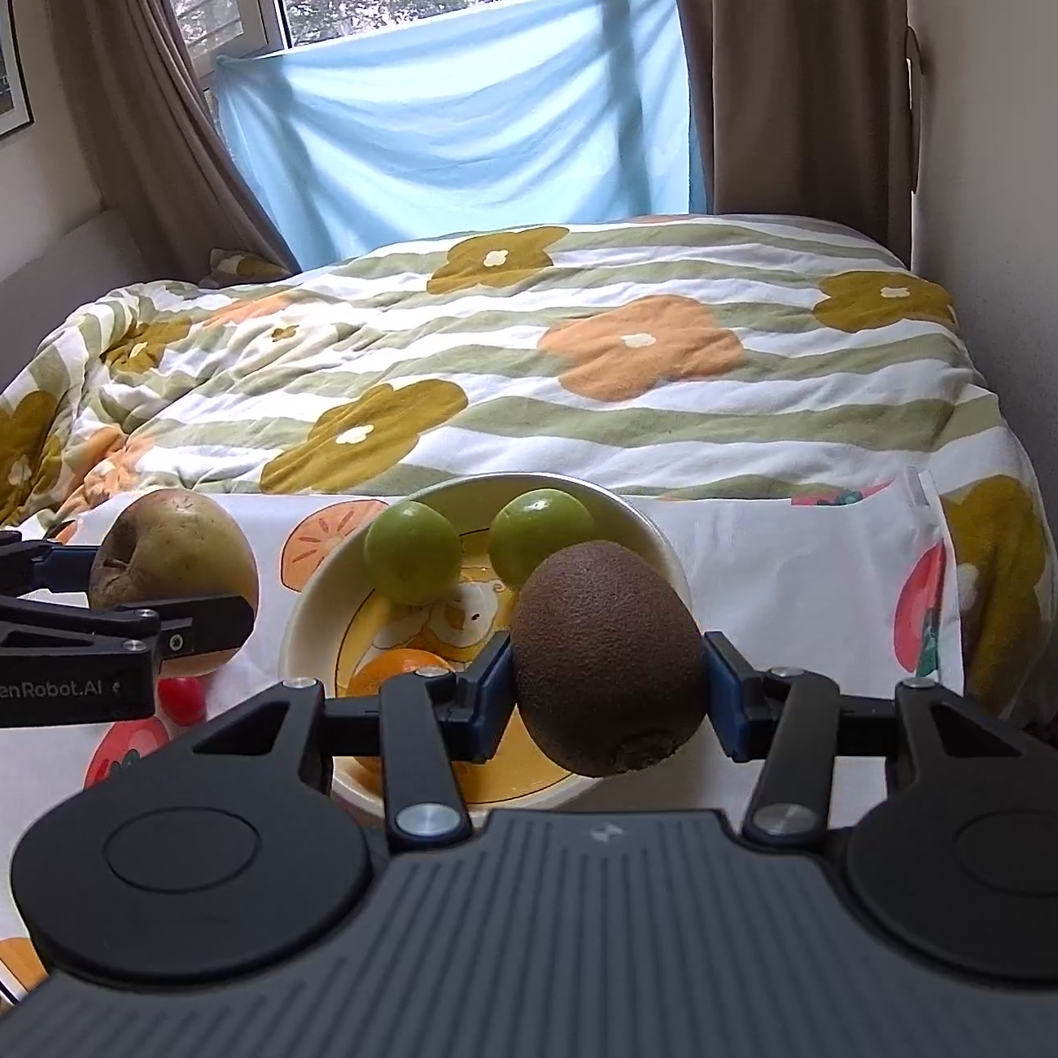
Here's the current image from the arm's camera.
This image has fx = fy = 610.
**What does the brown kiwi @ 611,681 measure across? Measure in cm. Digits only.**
3.9

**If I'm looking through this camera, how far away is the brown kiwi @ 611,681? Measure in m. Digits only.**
0.114

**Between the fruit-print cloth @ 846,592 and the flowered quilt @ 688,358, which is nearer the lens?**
fruit-print cloth

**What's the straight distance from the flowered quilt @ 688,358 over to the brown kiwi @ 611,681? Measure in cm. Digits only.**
73.0

